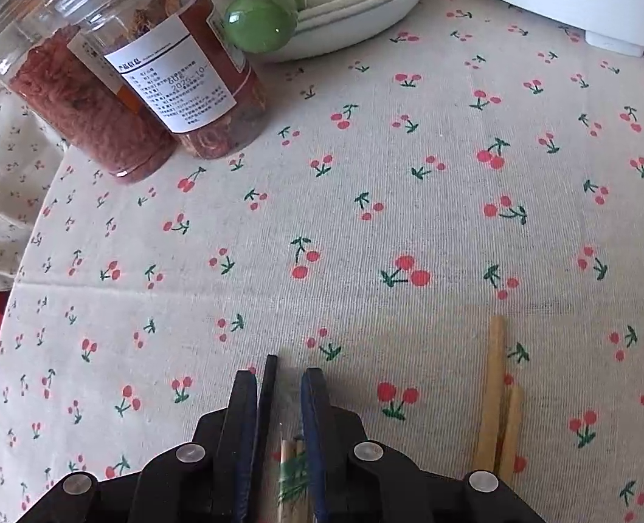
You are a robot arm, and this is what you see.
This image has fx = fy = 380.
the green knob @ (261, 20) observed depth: 5.1in
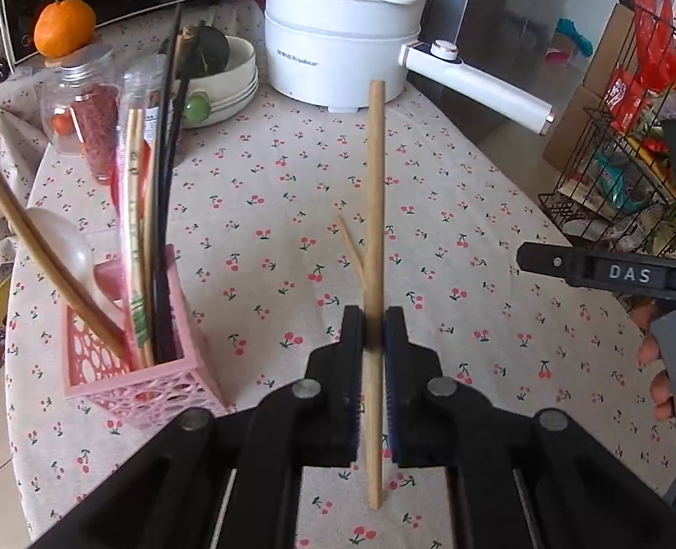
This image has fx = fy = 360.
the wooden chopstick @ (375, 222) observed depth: 5.3in
